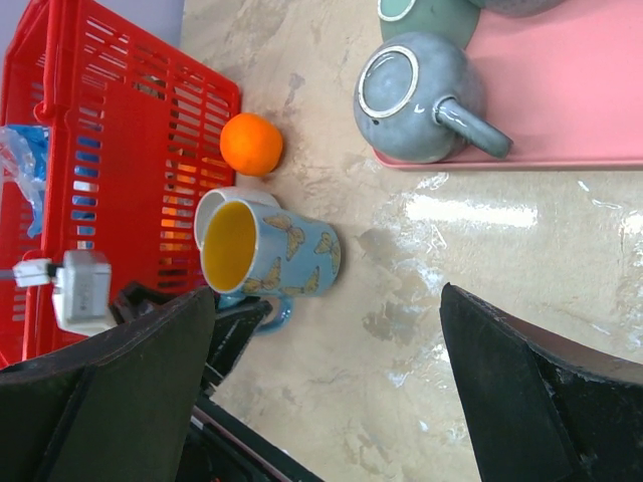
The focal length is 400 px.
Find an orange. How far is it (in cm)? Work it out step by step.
Location: (251, 141)
Endpoints: (221, 135), (280, 154)
Size in the image = √((280 − 221)² + (154 − 135)²) = 62 px
True size ≈ 7.3 cm
Distance from the camera = focal length × true size / size in the image = 400 × 7.3 / 62 = 47.1 cm
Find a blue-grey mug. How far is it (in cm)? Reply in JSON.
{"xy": [262, 250], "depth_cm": 33.1}
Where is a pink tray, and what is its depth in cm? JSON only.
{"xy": [561, 70], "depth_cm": 28.7}
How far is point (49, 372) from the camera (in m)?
0.069
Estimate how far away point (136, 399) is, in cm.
9.0
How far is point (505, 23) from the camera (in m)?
0.317
